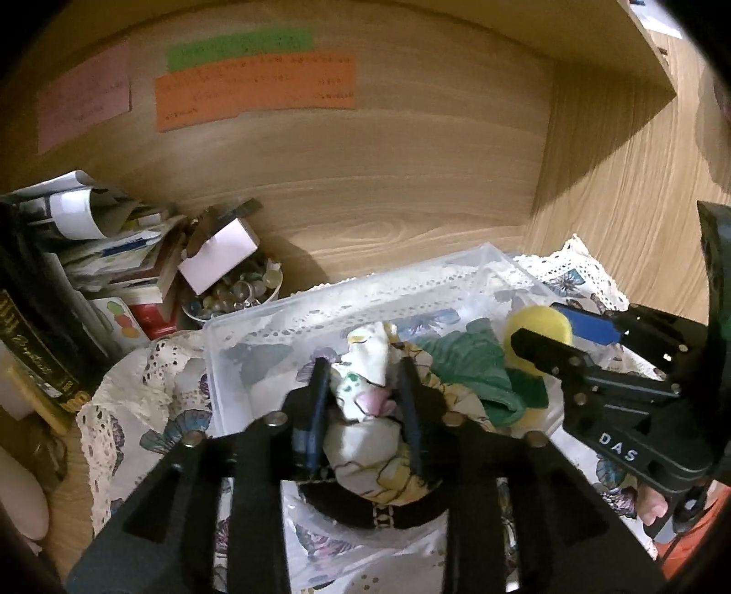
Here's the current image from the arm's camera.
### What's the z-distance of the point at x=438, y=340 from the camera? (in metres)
approx. 0.184 metres

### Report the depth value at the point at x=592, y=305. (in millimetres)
approx. 282 millimetres

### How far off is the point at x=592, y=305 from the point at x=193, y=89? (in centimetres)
approx. 52.0 centimetres

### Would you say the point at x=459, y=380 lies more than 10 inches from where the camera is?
no

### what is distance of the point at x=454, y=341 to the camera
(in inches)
approx. 6.9 inches

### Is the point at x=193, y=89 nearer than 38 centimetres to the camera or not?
yes

